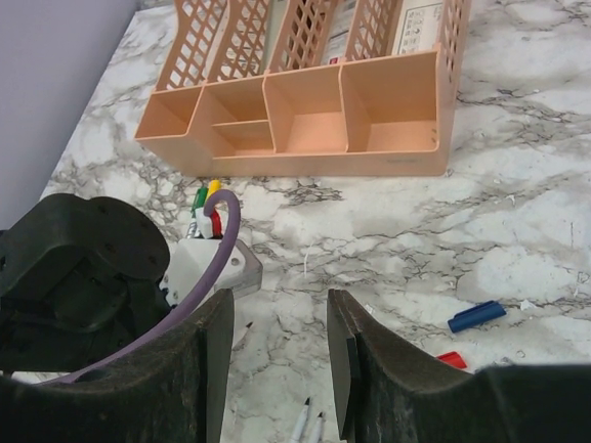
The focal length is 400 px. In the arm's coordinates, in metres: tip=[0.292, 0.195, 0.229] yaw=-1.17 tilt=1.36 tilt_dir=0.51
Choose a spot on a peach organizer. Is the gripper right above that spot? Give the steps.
Peach organizer: pixel (373, 113)
Where the gripper would land: (406, 372)
Error right in the image ≈ 0.004 m
Error up in the image ≈ 0.244 m
Image right, in the arm's axes = (cos(yaw), sin(yaw)) = (cos(-1.17), sin(-1.17)) = (0.390, -0.921)
Image up, in the arm's axes = (-sin(yaw), cos(yaw)) = (0.921, 0.390)
Move = error right × image right + error up × image up = 0.004 × (0.390, -0.921) + 0.244 × (0.921, 0.390) = (0.226, 0.091) m
Goal = tip + move = (0.292, 0.195) + (0.226, 0.091) = (0.518, 0.286) m
Distance to move = √(0.226² + 0.091²) = 0.244 m
Lined up (within 0.02 m)? 0.244 ≥ 0.02, so no
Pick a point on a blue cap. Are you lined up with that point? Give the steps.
Blue cap: pixel (487, 311)
Where the gripper would land: (406, 372)
Error right in the image ≈ 0.068 m
Error up in the image ≈ 0.037 m
Image right, in the arm's axes = (cos(yaw), sin(yaw)) = (cos(-1.17), sin(-1.17)) = (0.390, -0.921)
Image up, in the arm's axes = (-sin(yaw), cos(yaw)) = (0.921, 0.390)
Move = error right × image right + error up × image up = 0.068 × (0.390, -0.921) + 0.037 × (0.921, 0.390) = (0.061, -0.048) m
Goal = tip + move = (0.292, 0.195) + (0.061, -0.048) = (0.353, 0.147) m
Distance to move = √(0.061² + (-0.048)²) = 0.078 m
Lined up (within 0.02 m)? 0.078 ≥ 0.02, so no
